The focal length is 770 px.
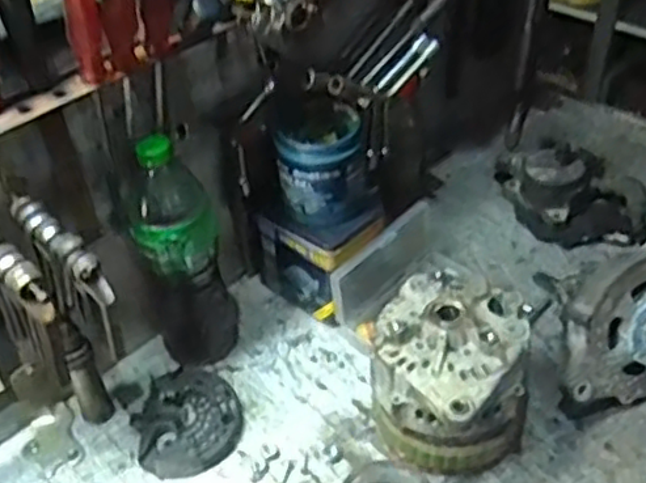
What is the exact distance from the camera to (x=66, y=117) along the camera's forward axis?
639mm

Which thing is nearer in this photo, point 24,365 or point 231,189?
point 24,365

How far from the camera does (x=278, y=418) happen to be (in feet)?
2.535

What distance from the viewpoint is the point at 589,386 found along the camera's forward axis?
733 mm

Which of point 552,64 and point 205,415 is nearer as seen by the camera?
point 205,415

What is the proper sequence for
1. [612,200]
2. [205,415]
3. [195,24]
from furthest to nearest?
1. [612,200]
2. [205,415]
3. [195,24]

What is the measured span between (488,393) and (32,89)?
0.433 meters

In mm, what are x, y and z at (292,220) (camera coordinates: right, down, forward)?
(-32, -22, 799)

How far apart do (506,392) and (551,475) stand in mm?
121

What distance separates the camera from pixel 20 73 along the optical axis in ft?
1.872

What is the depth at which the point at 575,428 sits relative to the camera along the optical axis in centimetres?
75.7

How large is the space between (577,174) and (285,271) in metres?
0.375

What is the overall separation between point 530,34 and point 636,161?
0.228 metres

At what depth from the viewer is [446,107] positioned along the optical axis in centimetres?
104.9

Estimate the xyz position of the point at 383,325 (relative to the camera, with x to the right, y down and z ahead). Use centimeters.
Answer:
(5.4, 7.5, 68.6)

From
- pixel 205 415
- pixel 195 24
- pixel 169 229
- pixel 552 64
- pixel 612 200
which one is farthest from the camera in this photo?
pixel 552 64

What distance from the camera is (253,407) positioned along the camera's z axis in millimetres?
781

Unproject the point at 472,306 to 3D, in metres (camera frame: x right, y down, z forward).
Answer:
(0.134, 0.059, 0.693)

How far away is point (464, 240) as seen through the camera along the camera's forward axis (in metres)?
0.960

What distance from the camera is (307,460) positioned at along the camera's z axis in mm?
733

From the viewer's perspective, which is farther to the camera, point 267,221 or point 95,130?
point 267,221

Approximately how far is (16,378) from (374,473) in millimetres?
354

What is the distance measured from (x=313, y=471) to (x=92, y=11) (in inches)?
17.76
